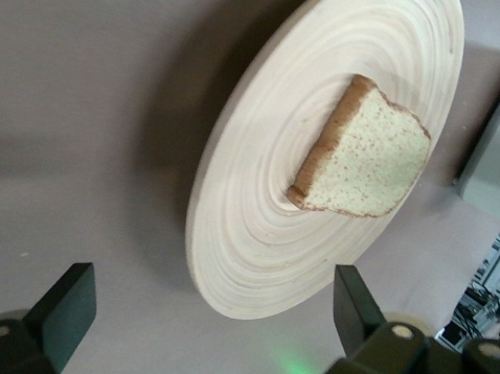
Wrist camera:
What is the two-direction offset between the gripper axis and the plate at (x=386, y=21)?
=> Right: 4.6 inches; up: 5.3 inches.
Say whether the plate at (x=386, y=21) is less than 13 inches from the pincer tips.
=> Yes.
